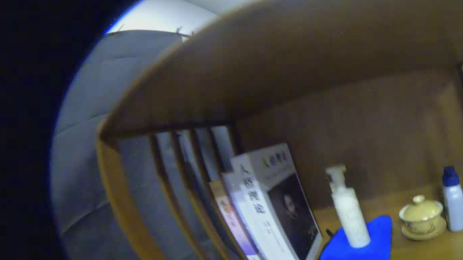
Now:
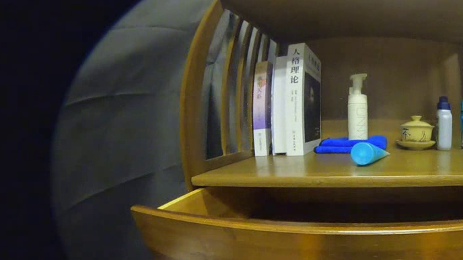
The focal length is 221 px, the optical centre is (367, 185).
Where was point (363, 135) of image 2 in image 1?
[363, 240]
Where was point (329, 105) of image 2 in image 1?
[315, 193]
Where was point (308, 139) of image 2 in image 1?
[305, 255]
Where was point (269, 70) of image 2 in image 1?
[227, 193]
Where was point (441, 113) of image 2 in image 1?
[450, 193]
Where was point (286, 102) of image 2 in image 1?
[264, 233]
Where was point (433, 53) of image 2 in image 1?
[421, 90]
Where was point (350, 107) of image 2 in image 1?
[339, 211]
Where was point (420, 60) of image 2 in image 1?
[408, 107]
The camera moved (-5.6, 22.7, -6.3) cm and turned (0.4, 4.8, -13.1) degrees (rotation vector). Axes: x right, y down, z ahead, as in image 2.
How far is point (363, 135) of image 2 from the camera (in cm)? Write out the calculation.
Same point in image 1: (363, 240)
Lens distortion: too large to triangulate
Depth by eye: about 46.5 cm
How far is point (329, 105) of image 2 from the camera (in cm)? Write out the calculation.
Same point in image 1: (315, 193)
Lens distortion: too large to triangulate
Depth by eye: about 53.5 cm
